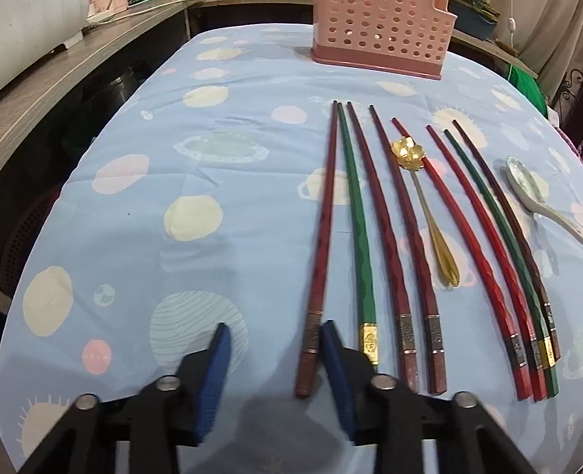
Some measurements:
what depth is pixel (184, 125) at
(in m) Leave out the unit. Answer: 0.216
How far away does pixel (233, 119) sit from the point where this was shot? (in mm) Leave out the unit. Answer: 220
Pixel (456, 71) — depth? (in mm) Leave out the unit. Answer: 364
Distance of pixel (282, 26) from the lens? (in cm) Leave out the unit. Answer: 43.3
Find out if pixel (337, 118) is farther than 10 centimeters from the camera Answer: yes
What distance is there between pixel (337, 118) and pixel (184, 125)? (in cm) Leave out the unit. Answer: 13.0
